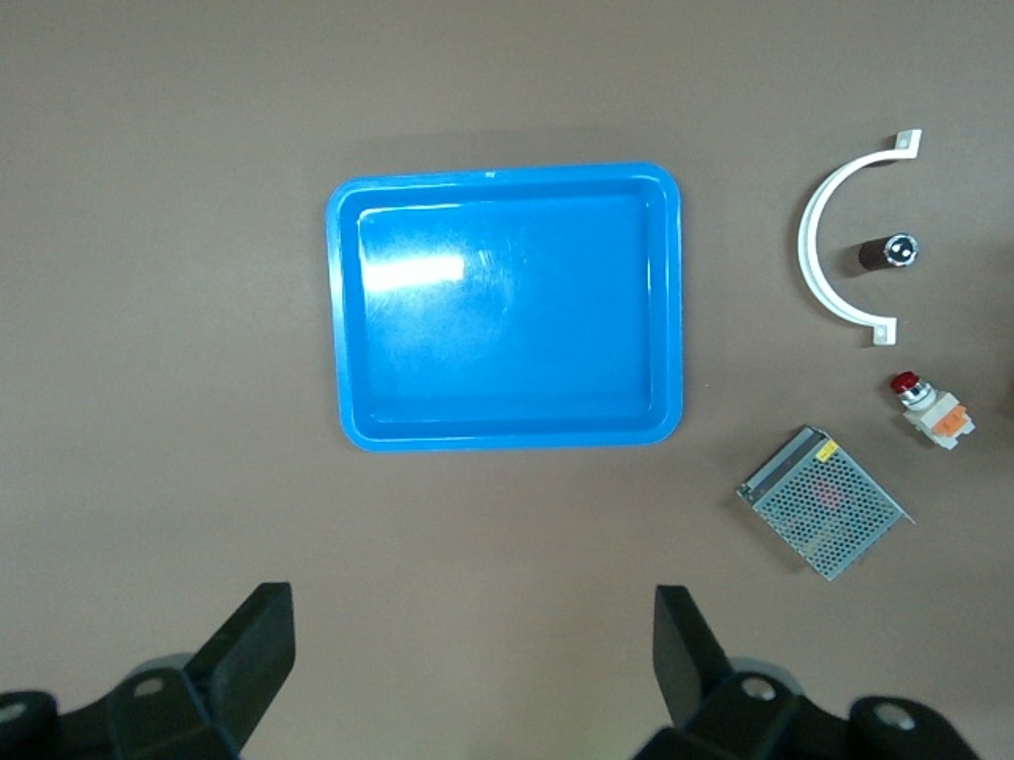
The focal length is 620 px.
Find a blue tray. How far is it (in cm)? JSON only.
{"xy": [507, 428], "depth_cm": 61.7}
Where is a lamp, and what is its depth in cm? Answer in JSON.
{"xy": [932, 409], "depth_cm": 56.9}
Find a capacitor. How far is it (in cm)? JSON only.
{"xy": [884, 252], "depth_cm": 54.8}
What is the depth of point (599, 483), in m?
0.63
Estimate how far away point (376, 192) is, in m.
0.58
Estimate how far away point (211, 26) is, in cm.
58.9
